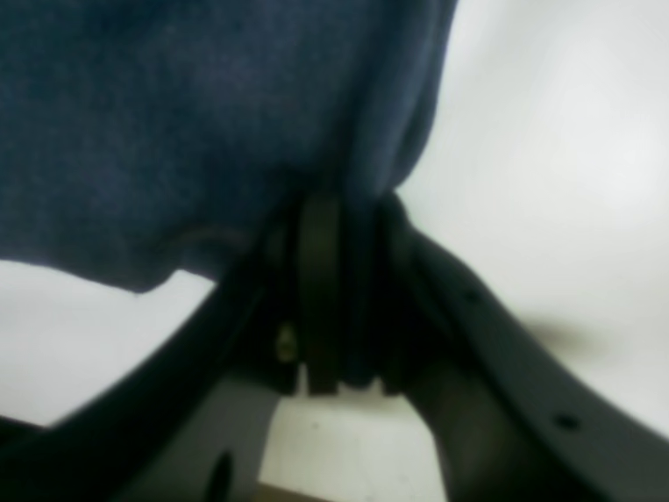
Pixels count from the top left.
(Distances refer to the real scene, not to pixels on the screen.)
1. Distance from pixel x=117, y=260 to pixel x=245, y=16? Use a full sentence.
The actual distance between pixel x=245, y=16 and pixel x=117, y=260 is close to 7.6 cm.
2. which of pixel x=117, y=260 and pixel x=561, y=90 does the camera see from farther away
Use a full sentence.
Comparing pixel x=561, y=90 and pixel x=117, y=260, the more distant object is pixel x=117, y=260.
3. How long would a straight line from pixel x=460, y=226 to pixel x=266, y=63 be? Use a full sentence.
The vector from pixel x=460, y=226 to pixel x=266, y=63 has a length of 6.8 cm.
